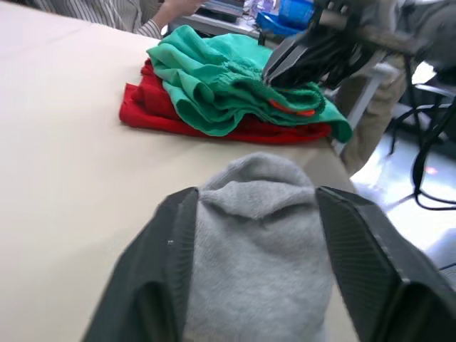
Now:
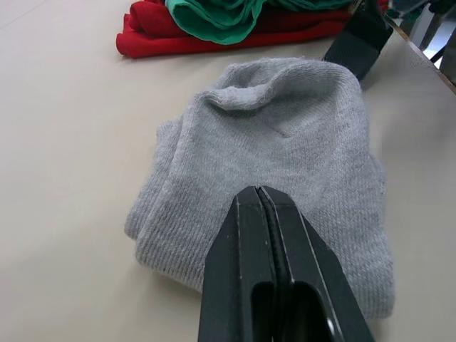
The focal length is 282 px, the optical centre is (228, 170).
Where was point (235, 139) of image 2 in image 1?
[219, 227]
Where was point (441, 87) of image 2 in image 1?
hidden
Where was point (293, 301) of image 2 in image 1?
on the gripper
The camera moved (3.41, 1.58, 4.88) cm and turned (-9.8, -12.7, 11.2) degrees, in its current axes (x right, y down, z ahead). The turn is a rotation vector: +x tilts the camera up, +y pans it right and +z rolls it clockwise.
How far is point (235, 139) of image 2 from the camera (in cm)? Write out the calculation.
Same point in image 1: (219, 227)
Lens distortion: small
Without the rotation = (219, 227) rotated by (9.8, 12.7, -11.2) degrees = (288, 173)
Shift in x = 288 - 235 = 53 px
Pixels from centre = 288 - 228 = 60 px
Depth = (focal length * move right - pixels from centre * move ahead) / shift = (282 * 3.41 - 60 * 4.88) / 53 = (961.62 - 292.8) / 53 = 668.82 / 53 = 12.6 cm
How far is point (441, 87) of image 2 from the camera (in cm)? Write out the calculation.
Same point in image 1: hidden, so can't triangulate
Depth: about 19.4 cm
